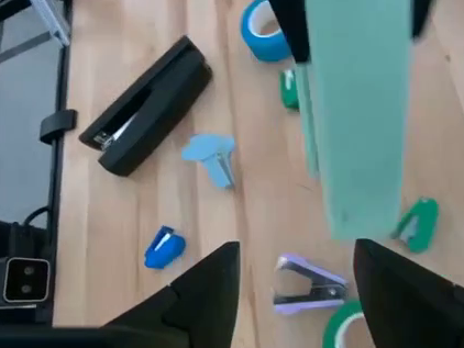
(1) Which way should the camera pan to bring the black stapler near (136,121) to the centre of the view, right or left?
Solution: left
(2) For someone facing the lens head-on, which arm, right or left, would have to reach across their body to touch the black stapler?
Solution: left
